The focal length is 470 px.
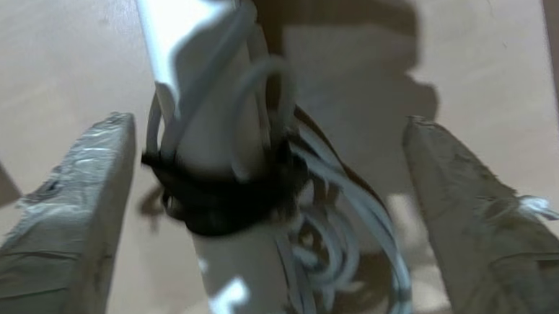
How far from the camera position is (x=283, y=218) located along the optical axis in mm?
176

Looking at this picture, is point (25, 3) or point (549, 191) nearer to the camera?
point (25, 3)

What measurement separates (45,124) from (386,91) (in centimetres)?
14.7

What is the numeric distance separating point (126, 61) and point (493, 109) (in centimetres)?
15.6

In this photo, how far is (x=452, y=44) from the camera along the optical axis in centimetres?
19.4

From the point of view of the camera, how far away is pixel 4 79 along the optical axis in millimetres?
185

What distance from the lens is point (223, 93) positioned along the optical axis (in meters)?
0.15

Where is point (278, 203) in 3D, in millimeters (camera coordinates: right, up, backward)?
(-1, -17, -169)

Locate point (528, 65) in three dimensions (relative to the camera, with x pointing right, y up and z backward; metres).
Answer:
(0.101, 0.037, -0.200)

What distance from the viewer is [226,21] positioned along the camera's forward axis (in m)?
0.15

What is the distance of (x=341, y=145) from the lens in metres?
0.21

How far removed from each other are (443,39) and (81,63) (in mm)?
148

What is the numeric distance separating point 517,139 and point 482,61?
0.04m

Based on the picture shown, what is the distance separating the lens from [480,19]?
0.19 metres

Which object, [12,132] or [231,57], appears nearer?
[231,57]

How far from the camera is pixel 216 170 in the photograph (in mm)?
160

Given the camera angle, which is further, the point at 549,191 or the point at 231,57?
the point at 549,191

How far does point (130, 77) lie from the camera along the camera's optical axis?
19.0 cm

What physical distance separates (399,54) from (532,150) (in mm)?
76

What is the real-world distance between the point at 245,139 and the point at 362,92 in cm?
6.4

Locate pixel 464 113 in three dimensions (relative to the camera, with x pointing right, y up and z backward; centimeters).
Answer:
(7.8, 1.9, -20.6)
